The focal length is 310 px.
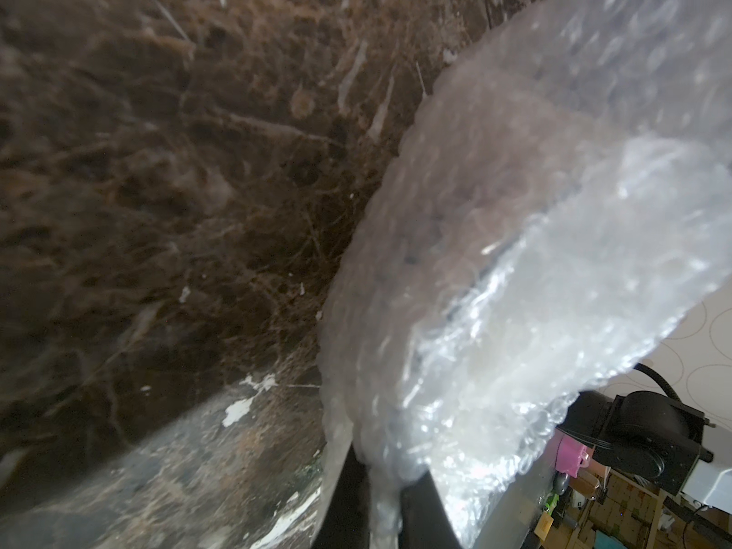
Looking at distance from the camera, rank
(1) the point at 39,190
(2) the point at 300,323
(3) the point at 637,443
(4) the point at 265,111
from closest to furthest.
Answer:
(1) the point at 39,190
(4) the point at 265,111
(2) the point at 300,323
(3) the point at 637,443

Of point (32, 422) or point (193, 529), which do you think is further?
point (193, 529)

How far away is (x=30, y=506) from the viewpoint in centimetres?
7.8

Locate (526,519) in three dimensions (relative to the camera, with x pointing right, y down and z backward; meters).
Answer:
(0.316, 0.448, -0.583)

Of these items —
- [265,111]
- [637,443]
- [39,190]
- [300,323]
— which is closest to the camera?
[39,190]

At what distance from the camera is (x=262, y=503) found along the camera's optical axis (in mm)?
125

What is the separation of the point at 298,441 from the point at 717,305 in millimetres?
715

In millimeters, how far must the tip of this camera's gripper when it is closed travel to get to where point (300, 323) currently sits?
49

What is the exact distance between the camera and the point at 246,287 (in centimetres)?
9.9

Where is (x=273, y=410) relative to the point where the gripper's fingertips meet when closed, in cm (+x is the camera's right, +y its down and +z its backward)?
(-4.0, -0.3, -2.3)

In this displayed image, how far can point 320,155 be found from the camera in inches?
4.08

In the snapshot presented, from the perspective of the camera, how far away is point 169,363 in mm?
90

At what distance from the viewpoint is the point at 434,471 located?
88 millimetres

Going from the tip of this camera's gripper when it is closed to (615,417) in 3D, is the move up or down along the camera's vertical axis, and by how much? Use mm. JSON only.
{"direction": "down", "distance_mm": 104}

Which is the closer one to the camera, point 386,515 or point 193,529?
point 386,515

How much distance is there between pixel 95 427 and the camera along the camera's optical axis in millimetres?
82

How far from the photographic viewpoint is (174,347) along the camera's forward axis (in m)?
0.090

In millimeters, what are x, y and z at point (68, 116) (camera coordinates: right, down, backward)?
(-60, -30, -65)

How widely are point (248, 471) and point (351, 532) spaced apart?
0.073 metres

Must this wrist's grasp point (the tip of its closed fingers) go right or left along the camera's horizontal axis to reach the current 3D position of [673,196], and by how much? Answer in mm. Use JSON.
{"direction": "right", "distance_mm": 49}

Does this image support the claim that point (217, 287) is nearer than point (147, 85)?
No

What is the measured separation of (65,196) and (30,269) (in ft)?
0.051

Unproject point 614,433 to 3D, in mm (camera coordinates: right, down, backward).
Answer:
(273, 164, -321)

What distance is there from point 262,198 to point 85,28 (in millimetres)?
46

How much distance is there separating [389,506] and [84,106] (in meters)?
0.102

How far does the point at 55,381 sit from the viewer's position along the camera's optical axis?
7.5cm
